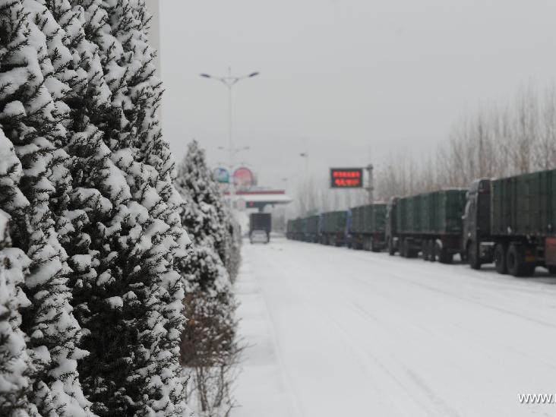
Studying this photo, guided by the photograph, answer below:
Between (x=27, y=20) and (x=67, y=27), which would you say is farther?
(x=67, y=27)

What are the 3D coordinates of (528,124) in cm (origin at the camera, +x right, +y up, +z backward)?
(1629, 544, -4443)

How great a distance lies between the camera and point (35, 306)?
2.34 meters

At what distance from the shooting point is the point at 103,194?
11.1 feet

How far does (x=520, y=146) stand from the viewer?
145 ft

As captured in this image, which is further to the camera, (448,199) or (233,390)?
(448,199)

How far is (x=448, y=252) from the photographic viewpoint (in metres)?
30.5

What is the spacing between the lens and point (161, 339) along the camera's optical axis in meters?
3.55

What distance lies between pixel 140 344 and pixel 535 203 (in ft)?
61.6

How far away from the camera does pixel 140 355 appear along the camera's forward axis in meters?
3.41

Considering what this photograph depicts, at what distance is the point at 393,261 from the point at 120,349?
3072 centimetres

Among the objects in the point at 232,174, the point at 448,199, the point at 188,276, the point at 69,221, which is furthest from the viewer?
the point at 232,174

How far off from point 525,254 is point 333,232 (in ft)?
141

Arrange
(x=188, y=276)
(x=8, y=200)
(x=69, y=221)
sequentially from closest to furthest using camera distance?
(x=8, y=200) < (x=69, y=221) < (x=188, y=276)

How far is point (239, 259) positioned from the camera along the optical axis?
27353mm

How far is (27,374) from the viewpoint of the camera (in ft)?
6.50

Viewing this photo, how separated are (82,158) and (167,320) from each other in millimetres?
1026

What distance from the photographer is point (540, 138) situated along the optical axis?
4259 centimetres

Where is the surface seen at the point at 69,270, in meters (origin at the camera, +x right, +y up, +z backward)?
(-0.80, -0.24, -2.65)

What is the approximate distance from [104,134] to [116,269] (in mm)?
715

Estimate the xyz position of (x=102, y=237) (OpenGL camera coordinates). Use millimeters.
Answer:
(-840, -139, -3322)

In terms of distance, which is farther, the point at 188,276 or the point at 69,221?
the point at 188,276

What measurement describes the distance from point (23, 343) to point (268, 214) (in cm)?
7193
